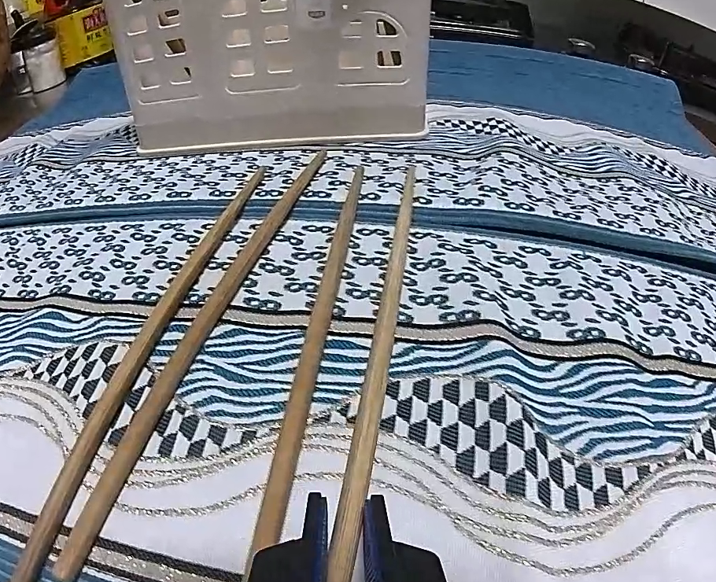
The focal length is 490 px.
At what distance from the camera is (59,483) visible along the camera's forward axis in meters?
0.13

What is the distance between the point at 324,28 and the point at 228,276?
15.7 centimetres

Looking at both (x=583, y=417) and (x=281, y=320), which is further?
(x=281, y=320)

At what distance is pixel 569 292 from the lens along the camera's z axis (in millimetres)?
188

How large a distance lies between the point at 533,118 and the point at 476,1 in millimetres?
564

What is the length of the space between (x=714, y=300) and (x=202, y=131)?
11.96 inches

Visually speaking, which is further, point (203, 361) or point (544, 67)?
point (544, 67)

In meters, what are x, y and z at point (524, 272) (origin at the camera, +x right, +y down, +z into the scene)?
(0.071, -0.010, 0.201)

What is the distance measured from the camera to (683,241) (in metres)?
0.22

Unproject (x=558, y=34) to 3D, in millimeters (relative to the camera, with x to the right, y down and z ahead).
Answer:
(397, -537, 823)

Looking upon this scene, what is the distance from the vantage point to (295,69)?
0.855 feet

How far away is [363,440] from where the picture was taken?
140 mm

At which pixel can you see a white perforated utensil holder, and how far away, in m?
[278, 42], 0.249 m

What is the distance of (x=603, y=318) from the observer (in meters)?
0.18

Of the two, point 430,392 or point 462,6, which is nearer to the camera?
point 430,392

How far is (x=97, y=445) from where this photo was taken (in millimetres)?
138

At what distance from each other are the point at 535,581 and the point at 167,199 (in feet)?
0.79

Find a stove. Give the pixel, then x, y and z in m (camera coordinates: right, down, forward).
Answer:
[680, 66], at (0.589, -0.454, 0.688)

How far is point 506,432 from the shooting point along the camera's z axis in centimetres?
14.0
